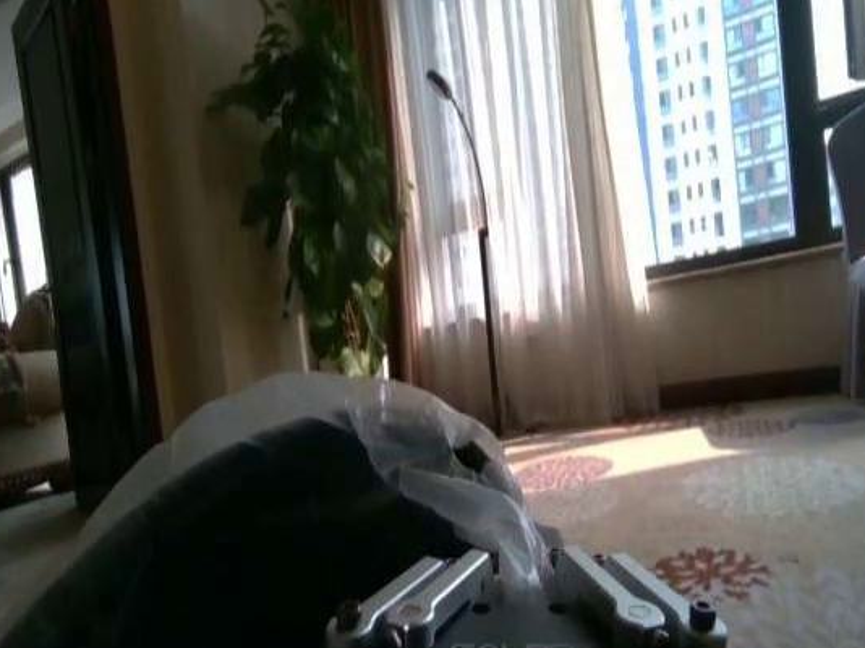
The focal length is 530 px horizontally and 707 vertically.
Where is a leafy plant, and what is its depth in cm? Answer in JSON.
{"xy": [324, 166], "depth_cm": 220.9}
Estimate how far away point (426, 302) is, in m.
2.932
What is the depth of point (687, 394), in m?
2.432
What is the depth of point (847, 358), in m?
2.004
